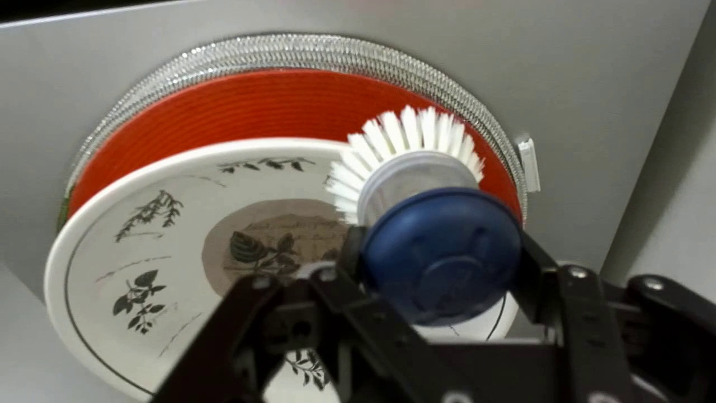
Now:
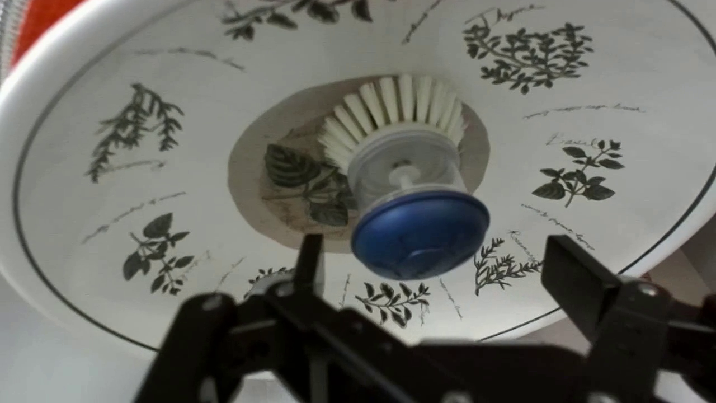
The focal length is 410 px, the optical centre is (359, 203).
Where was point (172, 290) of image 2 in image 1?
[143, 329]
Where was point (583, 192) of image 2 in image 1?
hidden
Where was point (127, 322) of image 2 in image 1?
[105, 348]
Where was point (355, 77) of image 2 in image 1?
[294, 198]
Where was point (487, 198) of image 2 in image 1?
hidden
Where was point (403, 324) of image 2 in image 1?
[321, 387]
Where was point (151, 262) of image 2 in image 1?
[133, 304]
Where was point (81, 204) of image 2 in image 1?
[104, 255]
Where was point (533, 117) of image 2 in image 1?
hidden
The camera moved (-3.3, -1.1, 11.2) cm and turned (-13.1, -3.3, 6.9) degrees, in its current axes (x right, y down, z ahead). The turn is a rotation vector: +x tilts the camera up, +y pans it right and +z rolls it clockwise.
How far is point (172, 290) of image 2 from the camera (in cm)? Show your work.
Same point in image 1: (143, 329)
Lens distortion: small
Corrected for the turn = (143, 329) rotated by (13.1, 3.3, -6.9) degrees = (192, 251)
Parallax in y = 251 - 290 = -39 px
Pixels from centre = 251 - 203 = 48 px
Depth = (focal length * move down - pixels from centre * move ahead) / parallax = (410 * (-1.1) - 48 * 11.2) / (-39) = (-451 - 537.6) / (-39) = -988.6 / (-39) = 25.3 cm
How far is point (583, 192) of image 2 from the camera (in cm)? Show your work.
Same point in image 1: hidden, so can't triangulate
Depth by eye ~ 24.8 cm
